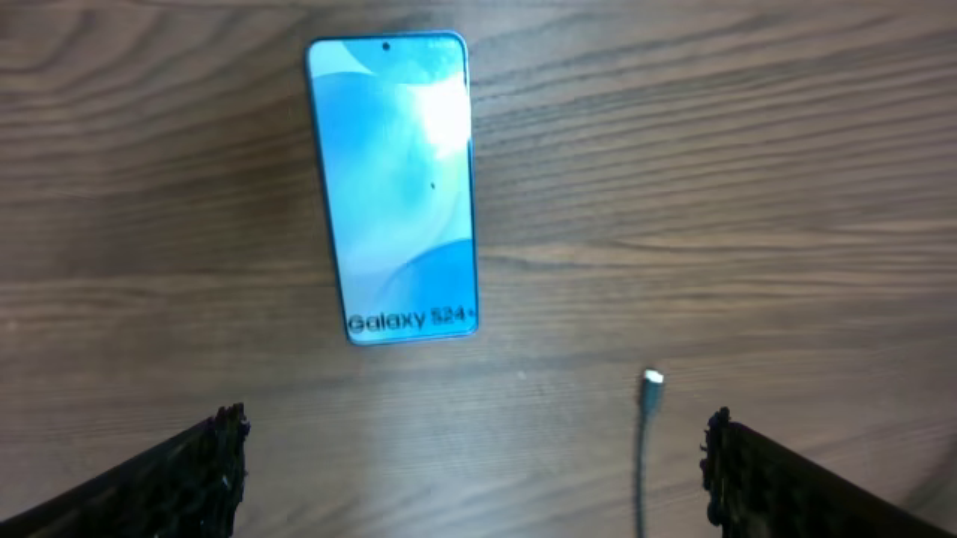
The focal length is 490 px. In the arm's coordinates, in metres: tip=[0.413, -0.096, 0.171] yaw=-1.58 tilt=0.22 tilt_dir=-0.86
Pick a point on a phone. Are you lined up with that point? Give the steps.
Phone: at (392, 189)
Spot straight below the gripper: (425, 234)
Offset right in the picture ≈ -0.016 m
Offset up in the picture ≈ 0.024 m
Picture right, in the arm's axes = (cos(yaw), sin(yaw)) = (cos(-1.58), sin(-1.58)) = (-0.009, -1.000)
Picture up, in the arm's axes = (-sin(yaw), cos(yaw)) = (1.000, -0.009)
Move = offset right * picture right + offset up * picture up = -0.016 * (-0.009, -1.000) + 0.024 * (1.000, -0.009) = (0.024, 0.016) m
Target = tip + move = (0.413, -0.096) + (0.024, 0.016) = (0.437, -0.080) m
Length of the move = sqrt(0.024^2 + 0.016^2) = 0.029 m
Lined up (within 0.02 m)? 0.029 >= 0.02, so no
